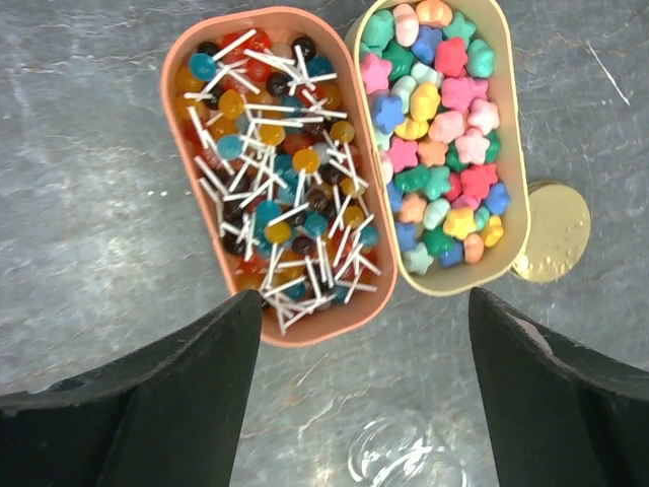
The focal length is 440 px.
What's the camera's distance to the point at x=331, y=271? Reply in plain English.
Maybe 28.5 cm.
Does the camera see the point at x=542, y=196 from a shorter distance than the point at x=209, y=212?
no
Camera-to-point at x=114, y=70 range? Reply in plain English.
About 25.6 cm.
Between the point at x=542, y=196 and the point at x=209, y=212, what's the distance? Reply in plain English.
Just about 24.6 cm.
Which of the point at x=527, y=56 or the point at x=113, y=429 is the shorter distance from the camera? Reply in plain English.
Looks like the point at x=113, y=429.
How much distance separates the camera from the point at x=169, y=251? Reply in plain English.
I'd estimate 28.6 cm.
